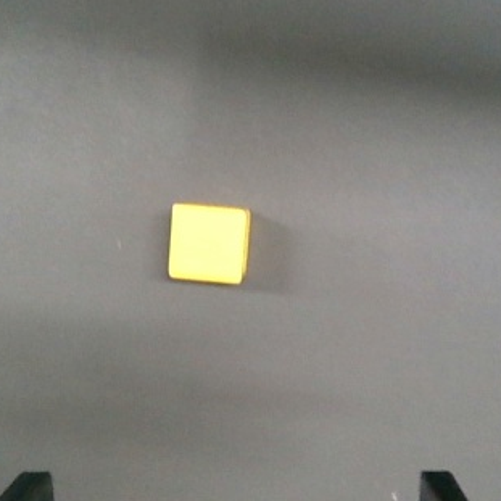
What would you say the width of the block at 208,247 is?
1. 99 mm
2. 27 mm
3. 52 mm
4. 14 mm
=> 3
